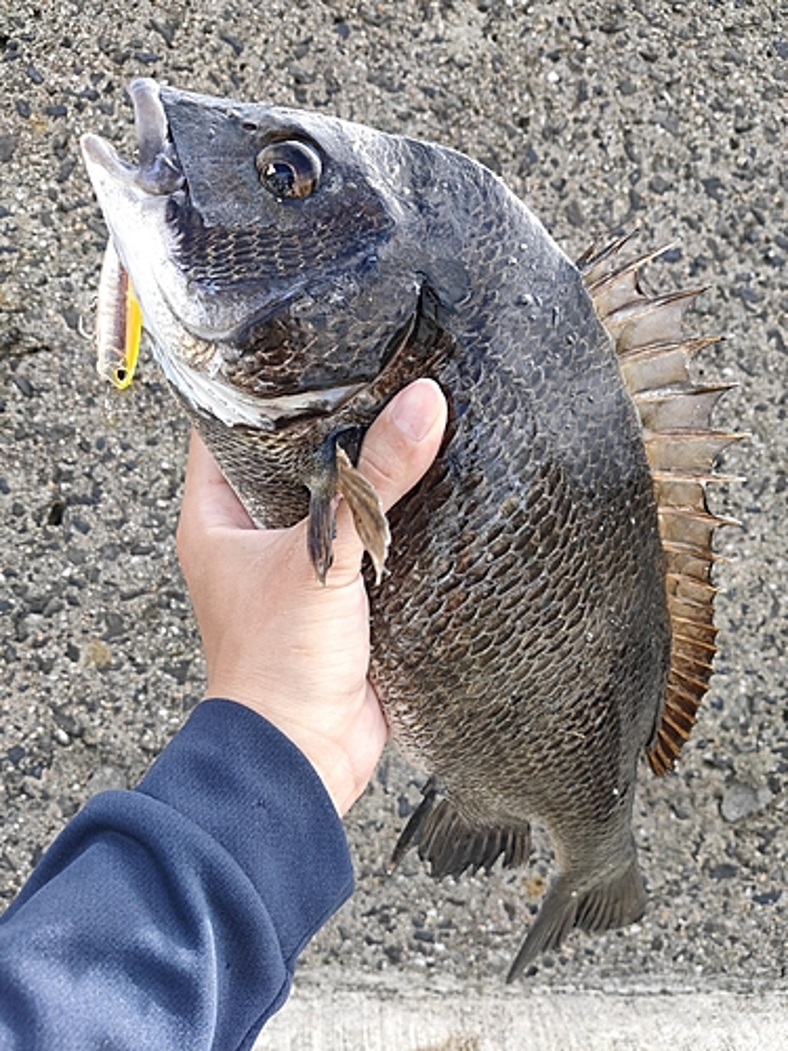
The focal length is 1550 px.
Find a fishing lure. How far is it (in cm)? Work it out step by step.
Pixel: (116, 322)
Edges: (110, 242), (120, 389)
Size in the image = sqrt((120 - 110)^2 + (389 - 242)^2) = 147 px
True size: about 5.2 cm
Distance = focal length * true size / size in the image = 1550 * 5.2 / 147 = 54.8 cm
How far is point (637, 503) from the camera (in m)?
0.535
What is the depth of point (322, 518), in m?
0.497
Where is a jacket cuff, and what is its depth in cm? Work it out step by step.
Pixel: (259, 812)
Edges: (192, 713), (330, 915)
Size in the image = sqrt((330 - 192)^2 + (915 - 713)^2) = 245 px
True size: about 8.1 cm
Distance = focal length * true size / size in the image = 1550 * 8.1 / 245 = 51.2 cm
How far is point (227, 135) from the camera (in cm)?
48.0
